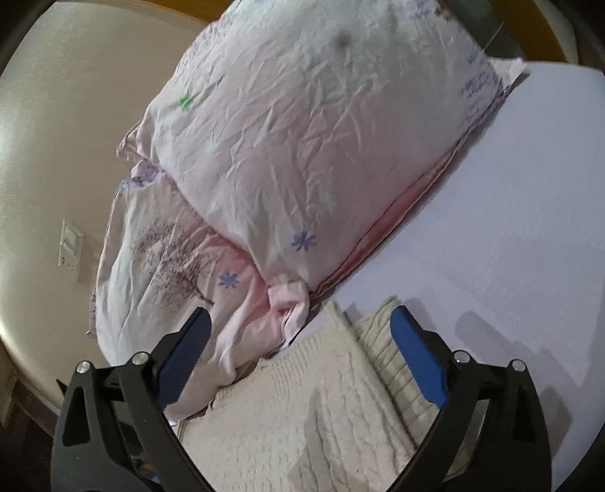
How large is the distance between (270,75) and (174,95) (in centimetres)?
14.5

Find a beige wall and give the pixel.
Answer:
[57,151]

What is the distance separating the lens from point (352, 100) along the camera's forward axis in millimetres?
183

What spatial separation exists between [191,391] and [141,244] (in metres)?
0.278

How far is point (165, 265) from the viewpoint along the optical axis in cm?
29.9

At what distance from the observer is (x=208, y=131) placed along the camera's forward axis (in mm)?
218

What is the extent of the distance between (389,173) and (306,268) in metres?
0.142

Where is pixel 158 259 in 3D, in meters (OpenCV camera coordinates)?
(-0.208, 0.016, 0.297)

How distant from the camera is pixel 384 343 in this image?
0.177 meters

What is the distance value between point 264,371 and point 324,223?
21.7cm

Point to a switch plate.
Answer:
[70,246]

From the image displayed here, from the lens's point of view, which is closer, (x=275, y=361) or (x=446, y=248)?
(x=446, y=248)

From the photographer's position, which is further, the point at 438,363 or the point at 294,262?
the point at 294,262

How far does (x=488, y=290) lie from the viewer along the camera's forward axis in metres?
0.123

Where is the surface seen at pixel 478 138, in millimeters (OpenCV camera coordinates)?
(217, -134, 199)

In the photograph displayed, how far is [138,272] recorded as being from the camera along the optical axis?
29.5 cm

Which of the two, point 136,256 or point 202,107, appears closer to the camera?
point 202,107

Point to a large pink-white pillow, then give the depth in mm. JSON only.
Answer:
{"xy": [303, 144], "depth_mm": 205}

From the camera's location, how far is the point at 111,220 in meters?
0.287

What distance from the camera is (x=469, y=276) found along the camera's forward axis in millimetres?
145
